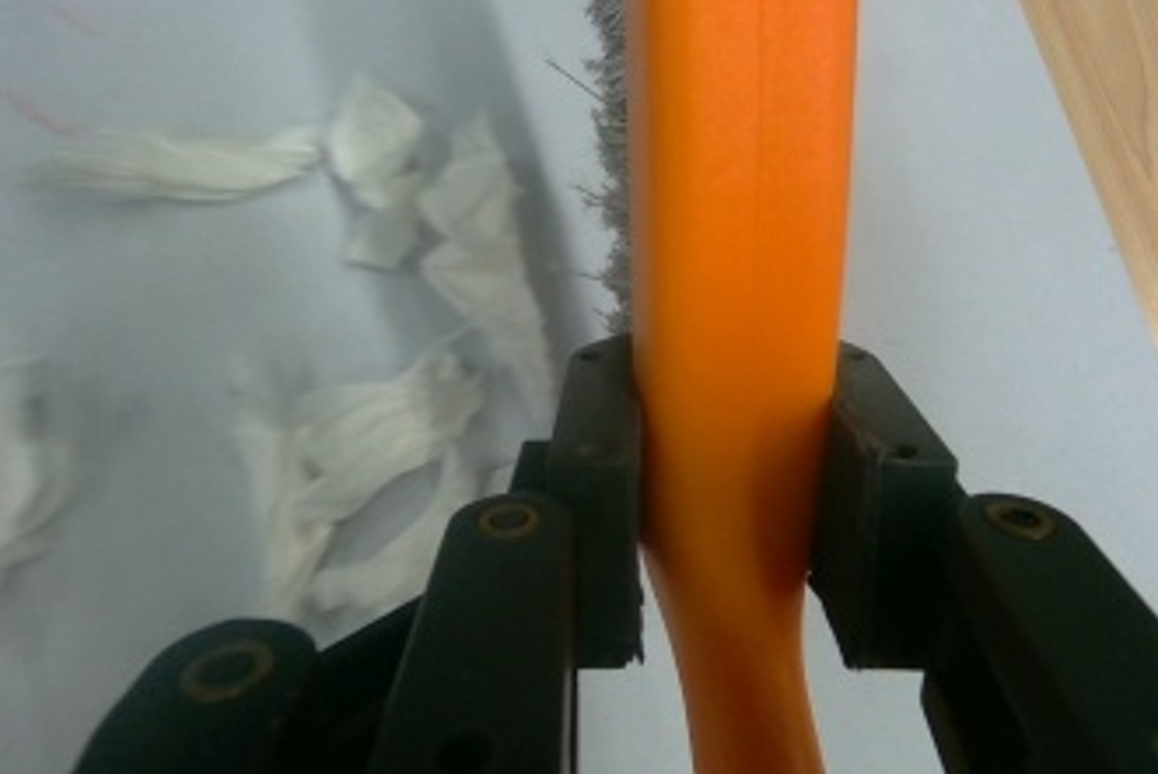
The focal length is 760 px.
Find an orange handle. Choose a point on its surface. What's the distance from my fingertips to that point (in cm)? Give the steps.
Where the fingertips would meet: pixel (709, 401), depth ≈ 11.2 cm
Orange handle: pixel (739, 1), depth ≈ 7.3 cm
Forward = object depth - fingertip depth = 7.3 - 11.2 = -3.9 cm
Right of the fingertips ≈ 0.0 cm
Down from the fingertips ≈ -4.1 cm
Total distance = √(forward² + right² + down²) = √((-3.9)² + 0.0² + (-4.1)²) = 5.7 cm
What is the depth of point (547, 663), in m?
0.05
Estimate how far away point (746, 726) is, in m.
0.09
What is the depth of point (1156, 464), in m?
0.23
